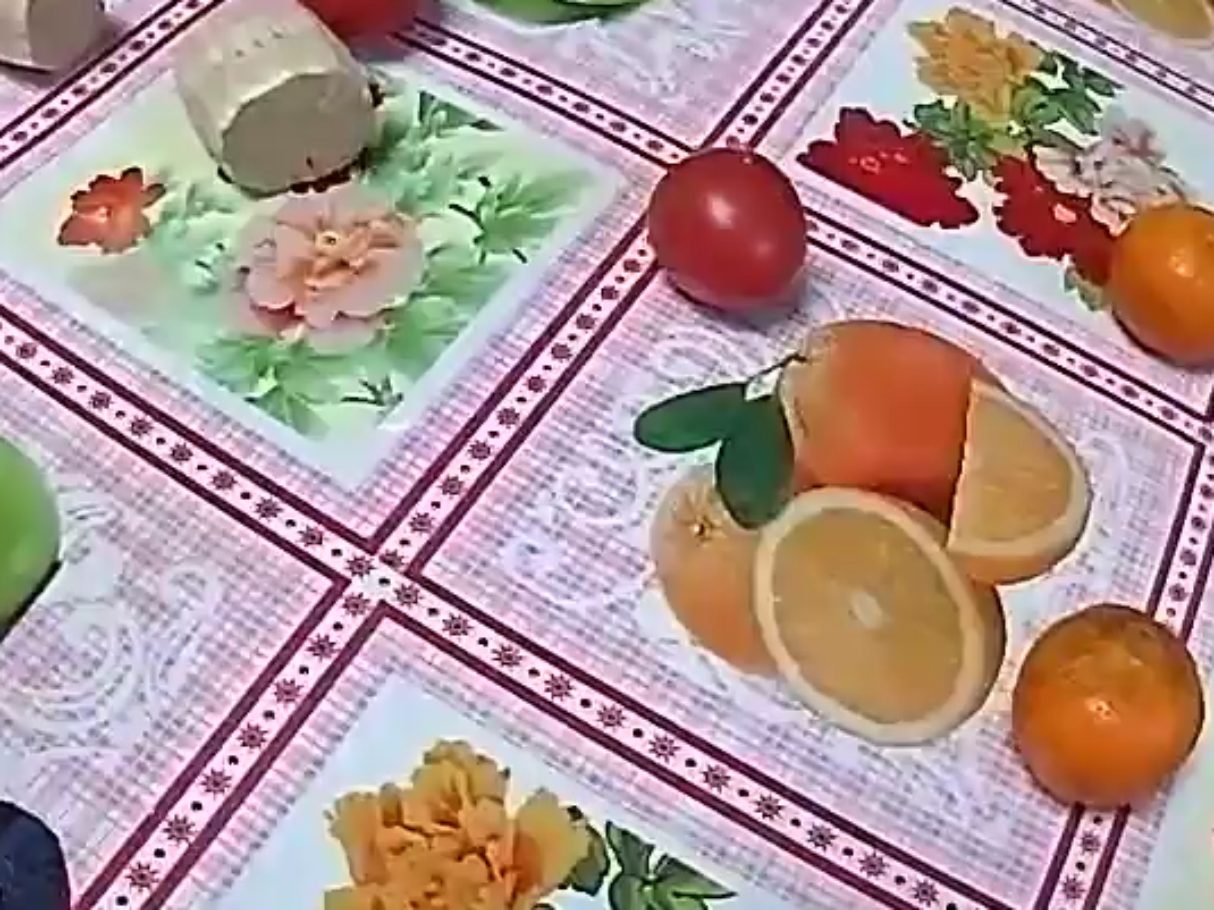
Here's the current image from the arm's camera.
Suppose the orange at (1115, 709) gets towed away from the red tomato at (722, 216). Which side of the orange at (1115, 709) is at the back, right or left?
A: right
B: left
B
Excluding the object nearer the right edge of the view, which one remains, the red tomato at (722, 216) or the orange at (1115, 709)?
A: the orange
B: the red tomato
B
